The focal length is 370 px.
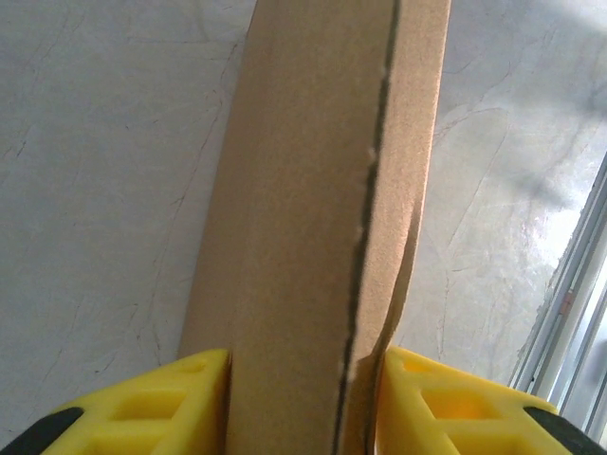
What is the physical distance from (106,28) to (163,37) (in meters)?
0.03

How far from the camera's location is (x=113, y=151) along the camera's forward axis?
0.20m

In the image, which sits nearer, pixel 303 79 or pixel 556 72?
pixel 303 79

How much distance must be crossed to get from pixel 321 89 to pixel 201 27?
0.17 m

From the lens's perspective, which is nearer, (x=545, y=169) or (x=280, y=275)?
(x=280, y=275)

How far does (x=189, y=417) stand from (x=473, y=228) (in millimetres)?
246

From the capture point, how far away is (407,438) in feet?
0.21

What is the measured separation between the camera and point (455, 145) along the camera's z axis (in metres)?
0.26

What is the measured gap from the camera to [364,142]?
7.7 cm

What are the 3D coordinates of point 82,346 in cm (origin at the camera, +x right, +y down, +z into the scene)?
(-10.9, 5.9, 18.5)

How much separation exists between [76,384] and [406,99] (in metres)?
0.20

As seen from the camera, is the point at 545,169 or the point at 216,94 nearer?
the point at 216,94

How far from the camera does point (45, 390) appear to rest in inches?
7.07

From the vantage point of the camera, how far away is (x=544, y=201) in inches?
11.07

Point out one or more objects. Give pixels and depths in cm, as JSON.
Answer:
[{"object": "cardboard", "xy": [303, 190], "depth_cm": 7.8}]

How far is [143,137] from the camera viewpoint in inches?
7.89

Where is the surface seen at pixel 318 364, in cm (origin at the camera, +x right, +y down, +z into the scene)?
(0.4, 2.6, 7.2)

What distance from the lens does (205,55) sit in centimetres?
21.3
